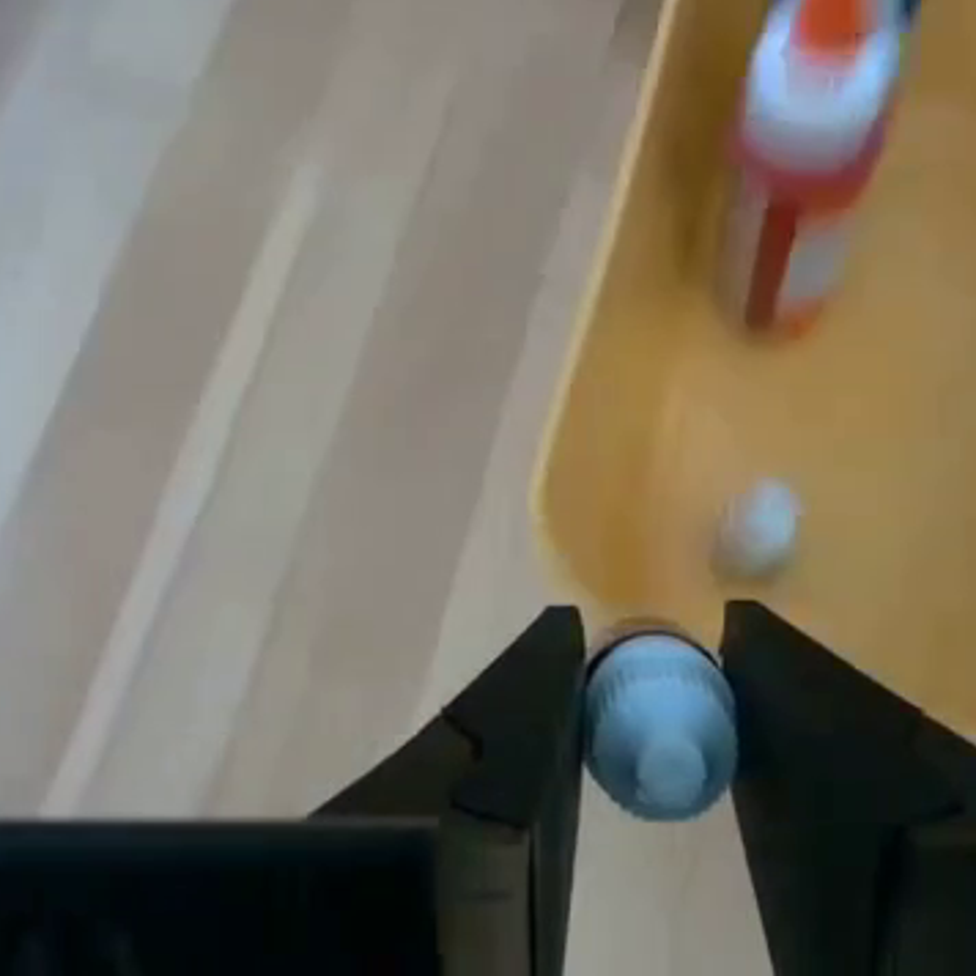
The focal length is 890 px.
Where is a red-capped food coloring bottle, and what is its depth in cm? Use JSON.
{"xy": [823, 69], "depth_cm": 16.9}
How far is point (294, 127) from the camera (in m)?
0.301
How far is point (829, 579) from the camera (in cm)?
23.7
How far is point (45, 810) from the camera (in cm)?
23.9
